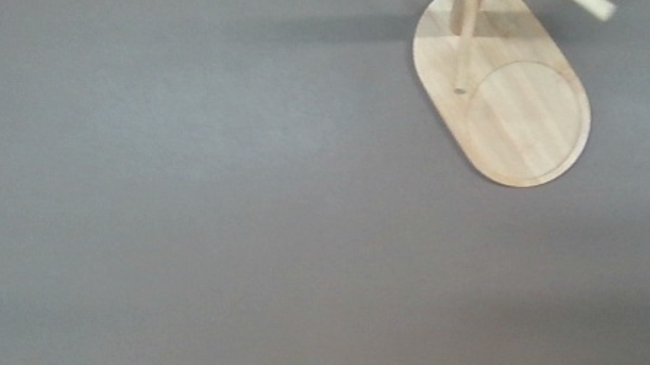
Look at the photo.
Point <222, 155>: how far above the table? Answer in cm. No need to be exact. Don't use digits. Zero centimetres
